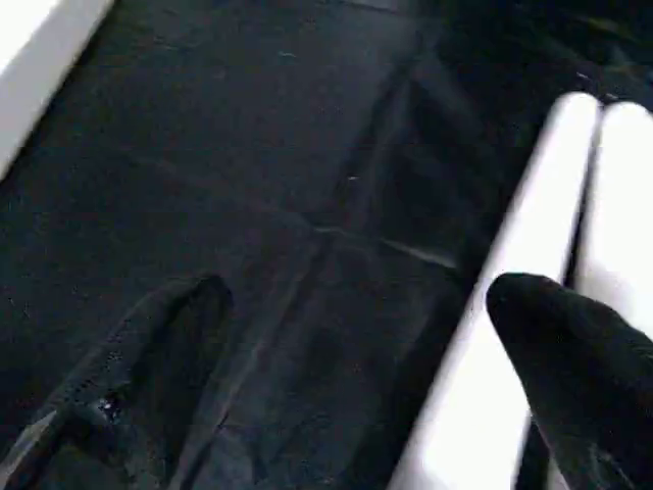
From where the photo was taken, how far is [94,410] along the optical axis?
6.0cm

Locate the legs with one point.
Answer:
(555,204)
